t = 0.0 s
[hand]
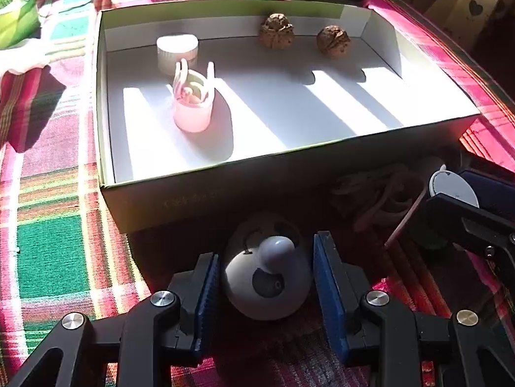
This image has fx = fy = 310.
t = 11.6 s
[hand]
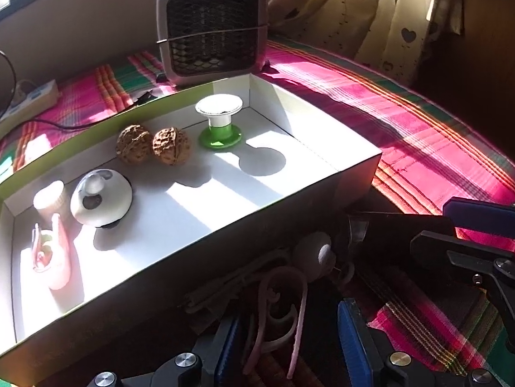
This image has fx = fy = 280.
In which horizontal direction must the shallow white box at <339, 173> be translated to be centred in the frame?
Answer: left
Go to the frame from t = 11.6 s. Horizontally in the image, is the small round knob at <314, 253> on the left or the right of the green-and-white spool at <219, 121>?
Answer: right
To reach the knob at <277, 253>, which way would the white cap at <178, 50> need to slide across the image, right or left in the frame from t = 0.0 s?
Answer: right
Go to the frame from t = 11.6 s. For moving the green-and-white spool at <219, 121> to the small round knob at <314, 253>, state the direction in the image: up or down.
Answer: down
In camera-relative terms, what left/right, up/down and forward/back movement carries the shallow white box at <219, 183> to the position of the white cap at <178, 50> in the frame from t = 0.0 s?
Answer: left: 4 cm, up: 8 cm, forward: 6 cm
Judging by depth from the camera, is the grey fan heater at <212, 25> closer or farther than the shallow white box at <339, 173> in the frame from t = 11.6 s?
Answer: farther
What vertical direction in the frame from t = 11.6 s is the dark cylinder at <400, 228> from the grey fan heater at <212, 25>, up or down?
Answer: down
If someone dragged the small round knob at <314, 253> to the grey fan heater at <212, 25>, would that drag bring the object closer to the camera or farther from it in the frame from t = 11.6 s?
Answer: farther
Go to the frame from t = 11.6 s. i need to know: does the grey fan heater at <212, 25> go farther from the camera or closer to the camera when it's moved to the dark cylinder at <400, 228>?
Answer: closer
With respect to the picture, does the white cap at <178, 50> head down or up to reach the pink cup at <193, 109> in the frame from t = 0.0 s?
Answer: down
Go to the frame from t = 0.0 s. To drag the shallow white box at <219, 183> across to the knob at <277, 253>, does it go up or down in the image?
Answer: down
